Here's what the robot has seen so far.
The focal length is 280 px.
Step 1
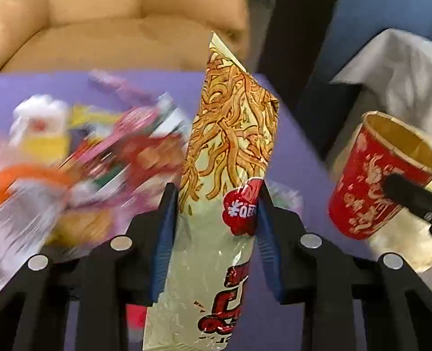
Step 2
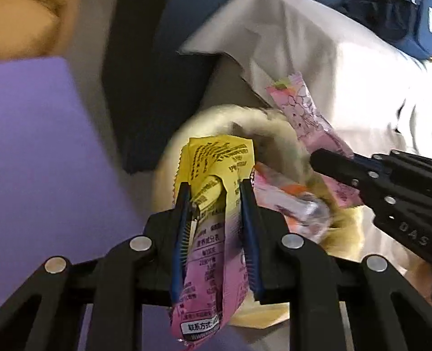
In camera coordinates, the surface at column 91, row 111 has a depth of 0.953 metres.
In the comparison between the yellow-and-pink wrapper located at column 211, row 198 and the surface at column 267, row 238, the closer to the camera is the surface at column 267, row 238.
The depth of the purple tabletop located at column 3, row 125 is 0.217 metres.
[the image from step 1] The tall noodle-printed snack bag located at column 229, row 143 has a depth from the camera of 0.103 metres.
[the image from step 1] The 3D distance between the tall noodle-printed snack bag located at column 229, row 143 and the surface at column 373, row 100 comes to 0.690 metres.
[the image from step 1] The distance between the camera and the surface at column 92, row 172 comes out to 0.224 metres.
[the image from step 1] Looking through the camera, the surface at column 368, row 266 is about 0.075 metres away.
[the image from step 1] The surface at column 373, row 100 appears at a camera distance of 0.630 metres.
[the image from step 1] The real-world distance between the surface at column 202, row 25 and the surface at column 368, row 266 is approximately 0.690 metres.
